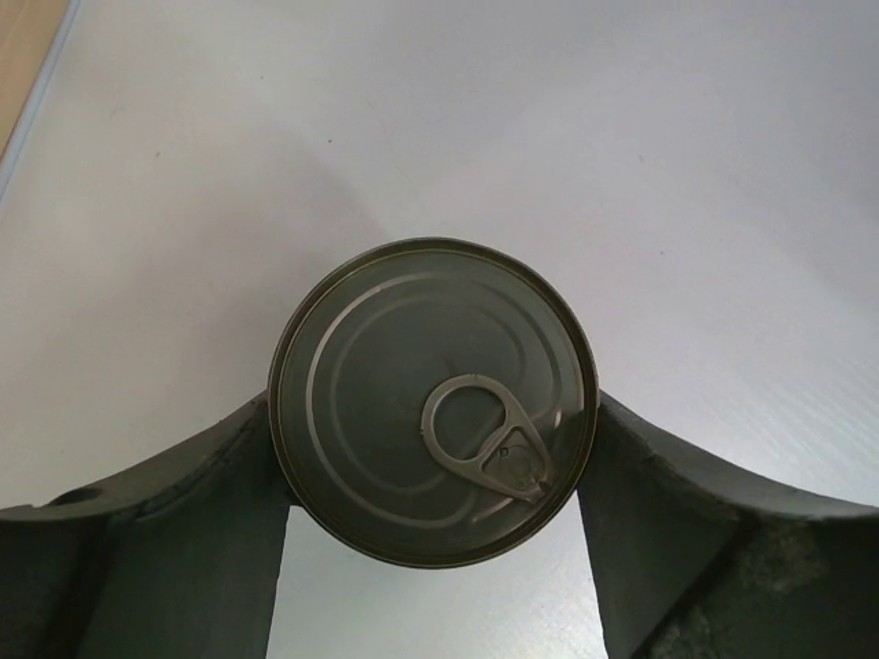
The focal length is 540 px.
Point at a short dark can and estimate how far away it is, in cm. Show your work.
Position in the image: (434, 378)
Edge pixels: (269, 402), (598, 402)
Apparent size = 598 − 269 = 329 px
True size ≈ 7.2 cm
Distance from the camera = focal length × true size ÷ apparent size = 540 × 7.2 ÷ 329 = 11.8 cm
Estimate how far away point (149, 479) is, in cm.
8.2
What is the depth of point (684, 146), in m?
0.26
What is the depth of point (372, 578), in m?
0.21
